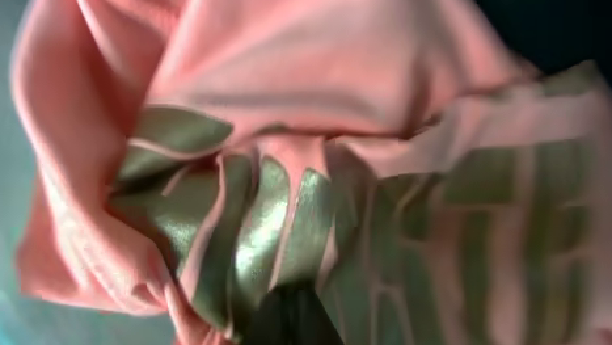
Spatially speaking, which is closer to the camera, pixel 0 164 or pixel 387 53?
pixel 387 53

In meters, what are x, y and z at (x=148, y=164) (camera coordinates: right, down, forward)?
(-0.053, -0.003, 0.142)

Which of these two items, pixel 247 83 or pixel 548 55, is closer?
pixel 247 83

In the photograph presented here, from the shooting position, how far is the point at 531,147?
167 millimetres

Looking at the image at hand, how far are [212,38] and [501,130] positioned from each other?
113 millimetres

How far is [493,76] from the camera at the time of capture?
0.549 ft

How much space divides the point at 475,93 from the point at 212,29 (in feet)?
0.334

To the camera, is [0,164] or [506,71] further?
[0,164]

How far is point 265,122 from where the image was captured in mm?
147

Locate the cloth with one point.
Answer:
(262, 228)

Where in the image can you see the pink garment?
[307,104]

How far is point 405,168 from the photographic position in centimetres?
16.0

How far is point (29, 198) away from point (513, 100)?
0.231 metres

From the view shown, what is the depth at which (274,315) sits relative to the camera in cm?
7.9

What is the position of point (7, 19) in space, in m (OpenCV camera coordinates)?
(-0.139, -0.071, 0.190)

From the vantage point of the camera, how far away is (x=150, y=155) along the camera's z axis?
142 mm

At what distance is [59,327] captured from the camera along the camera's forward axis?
231 millimetres

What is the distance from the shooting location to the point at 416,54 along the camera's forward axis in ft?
0.518
